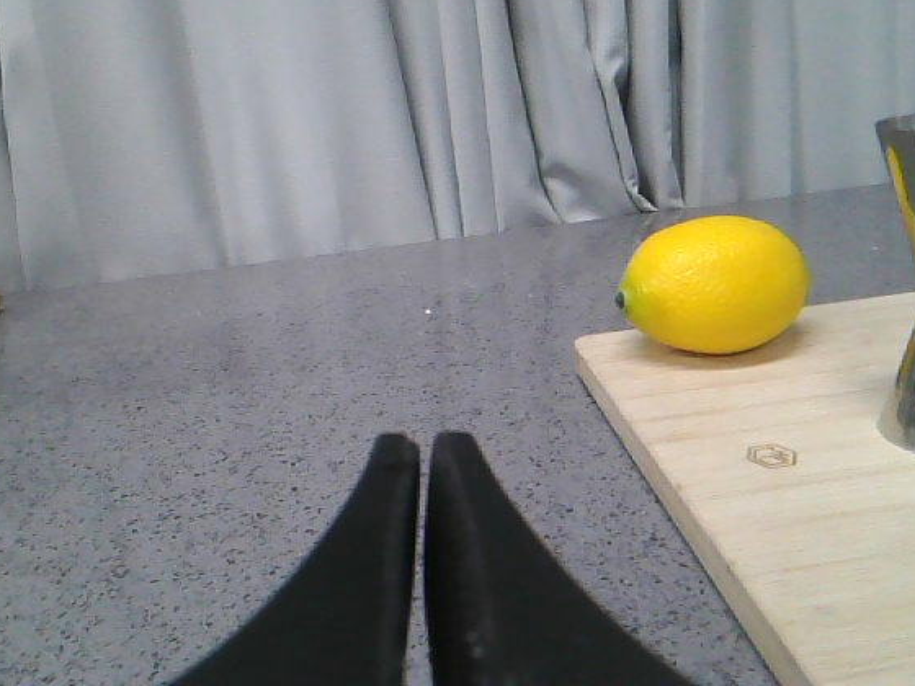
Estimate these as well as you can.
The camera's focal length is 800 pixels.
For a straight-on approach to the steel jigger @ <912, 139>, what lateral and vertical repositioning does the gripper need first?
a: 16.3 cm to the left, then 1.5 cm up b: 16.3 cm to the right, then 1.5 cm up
b
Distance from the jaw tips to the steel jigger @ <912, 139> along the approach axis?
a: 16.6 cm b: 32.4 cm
a
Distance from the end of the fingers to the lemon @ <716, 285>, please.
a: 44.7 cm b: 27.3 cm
b
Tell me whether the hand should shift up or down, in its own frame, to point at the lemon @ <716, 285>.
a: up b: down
b
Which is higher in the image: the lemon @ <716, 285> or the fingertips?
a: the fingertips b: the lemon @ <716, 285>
b
